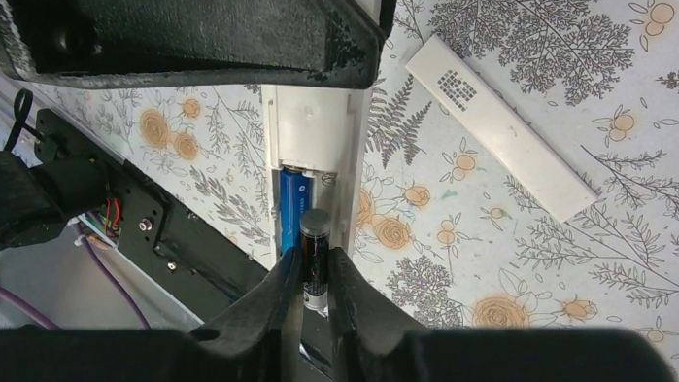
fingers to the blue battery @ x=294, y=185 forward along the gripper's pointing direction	0.8 cm
